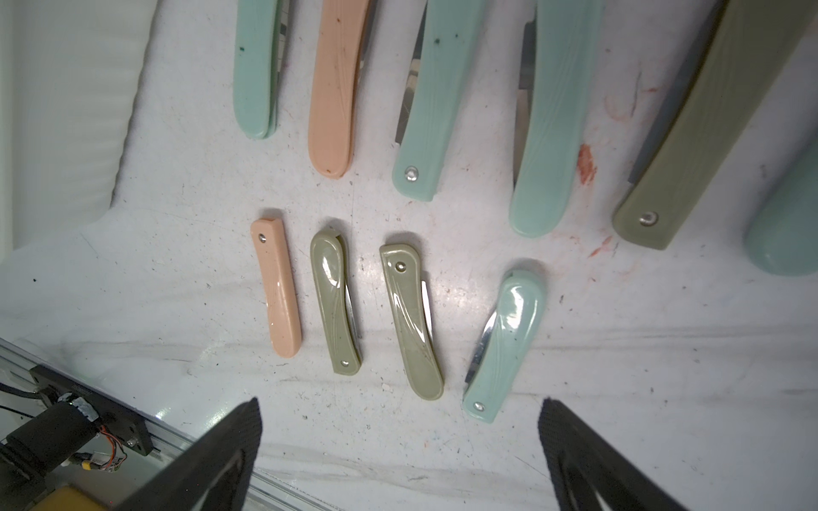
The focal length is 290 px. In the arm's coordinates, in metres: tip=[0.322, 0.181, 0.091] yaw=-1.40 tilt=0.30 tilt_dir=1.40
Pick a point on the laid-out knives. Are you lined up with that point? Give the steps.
Laid-out knives: pixel (416, 318)
Spot straight below the gripper: (438, 299)
Offset right in the picture ≈ -0.010 m
Offset up in the picture ≈ -0.007 m
Picture right, in the arm's axes = (cos(yaw), sin(yaw)) = (cos(-1.40), sin(-1.40)) = (0.170, -0.985)
Picture up, in the arm's axes = (-sin(yaw), cos(yaw)) = (0.985, 0.170)
Move = offset right * picture right + offset up * picture up = -0.010 * (0.170, -0.985) + (-0.007) * (0.985, 0.170) = (-0.009, 0.009) m
New position = tip + move = (0.322, 0.181) + (-0.009, 0.009) = (0.313, 0.190) m
Distance to move = sqrt((-0.009)^2 + 0.009^2) = 0.013 m
Lined up (within 0.02 m)? 0.013 < 0.02, so yes
